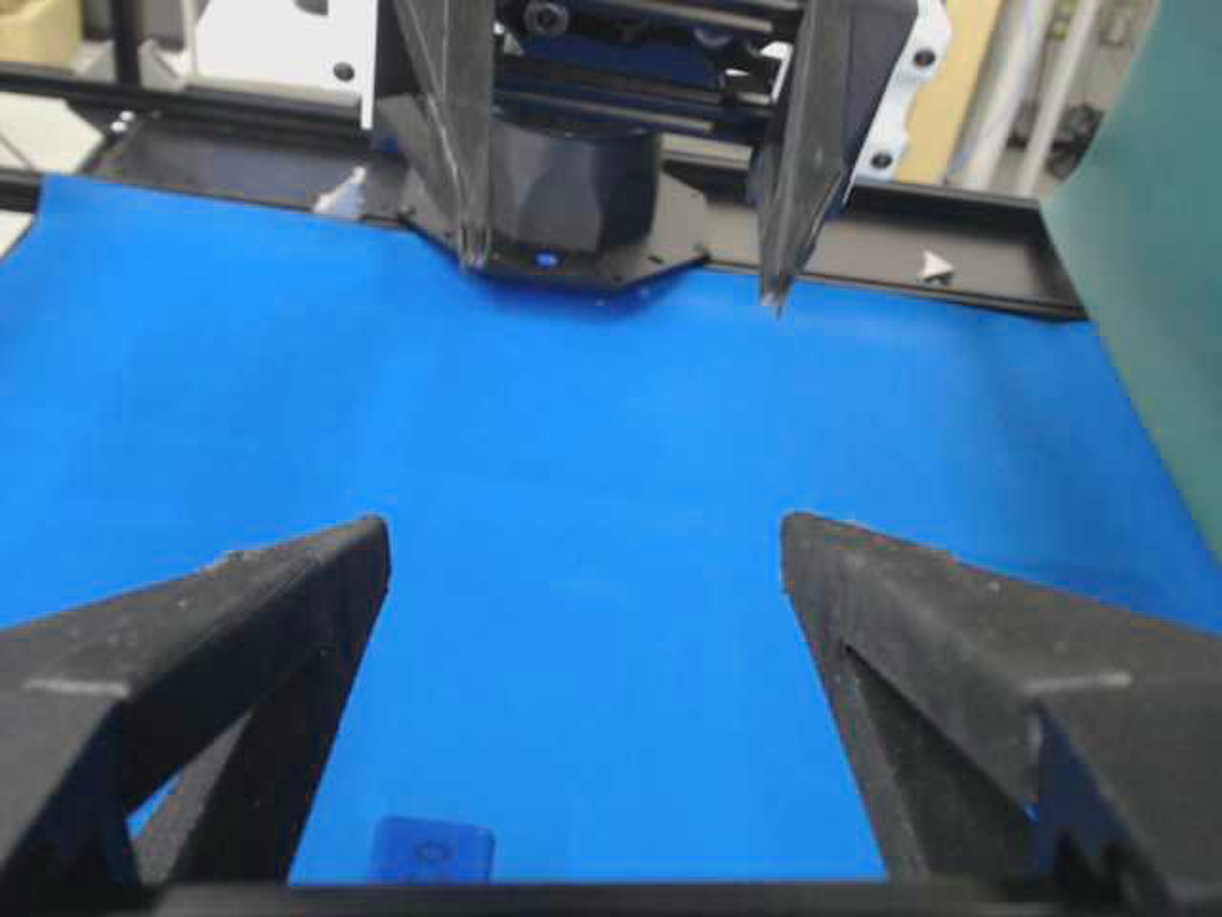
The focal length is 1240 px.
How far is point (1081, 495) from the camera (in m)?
0.66
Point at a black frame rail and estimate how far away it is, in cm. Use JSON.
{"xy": [955, 249], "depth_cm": 85.0}
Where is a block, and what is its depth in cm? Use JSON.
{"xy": [430, 849], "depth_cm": 42.5}
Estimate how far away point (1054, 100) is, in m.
2.01
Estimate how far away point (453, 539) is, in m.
0.57
